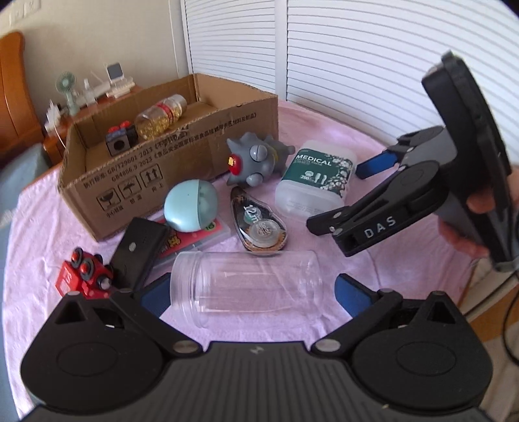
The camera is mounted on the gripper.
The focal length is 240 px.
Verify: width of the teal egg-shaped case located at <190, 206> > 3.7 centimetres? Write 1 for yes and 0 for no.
1
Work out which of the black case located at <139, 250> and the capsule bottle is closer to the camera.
The black case.
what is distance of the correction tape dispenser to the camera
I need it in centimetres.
The depth is 20.8 centimetres.
